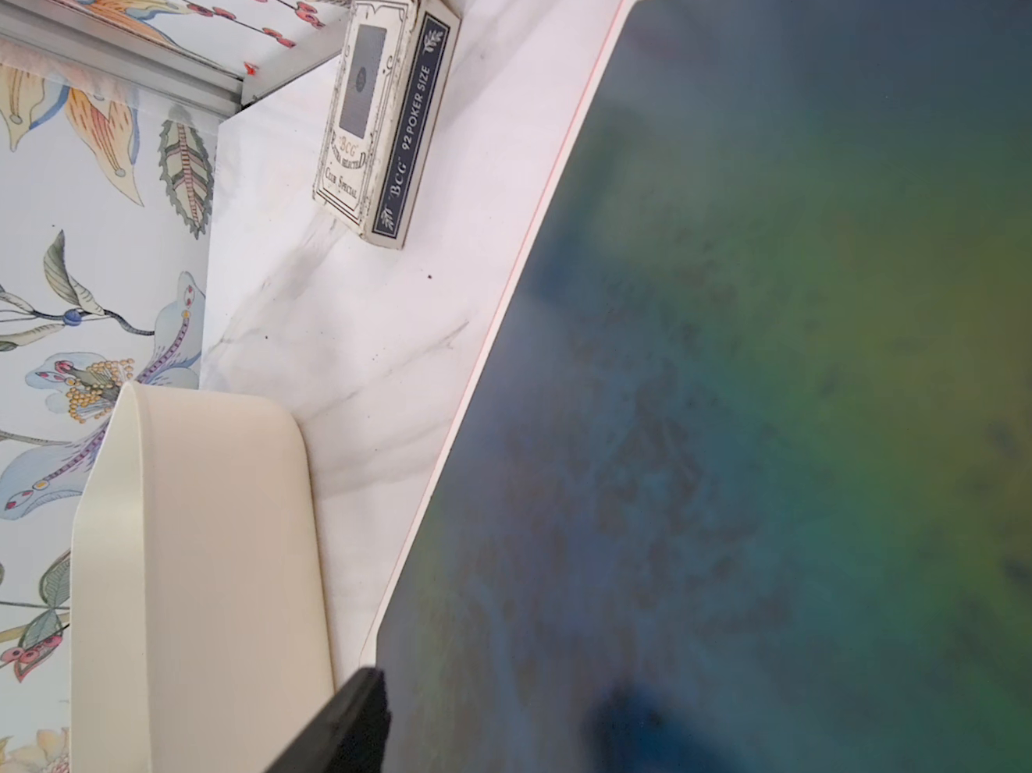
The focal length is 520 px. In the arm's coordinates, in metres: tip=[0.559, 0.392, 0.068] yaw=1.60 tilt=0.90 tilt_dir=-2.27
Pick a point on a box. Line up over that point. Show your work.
Box: at (401, 23)
Where the gripper would land: (566, 708)
Error right in the image ≈ -0.110 m
Error up in the image ≈ 0.199 m
Image right, in the arm's axes = (cos(yaw), sin(yaw)) = (cos(1.60), sin(1.60)) = (-0.029, 1.000)
Image up, in the arm's axes = (-sin(yaw), cos(yaw)) = (-1.000, -0.029)
Move = error right × image right + error up × image up = -0.110 × (-0.029, 1.000) + 0.199 × (-1.000, -0.029) = (-0.196, -0.116) m
Goal = tip + move = (0.559, 0.392) + (-0.196, -0.116) = (0.363, 0.276) m
Distance to move = √((-0.196)² + (-0.116)²) = 0.228 m
Already lined up (within 0.02 m)? 0.228 ≥ 0.02, so no
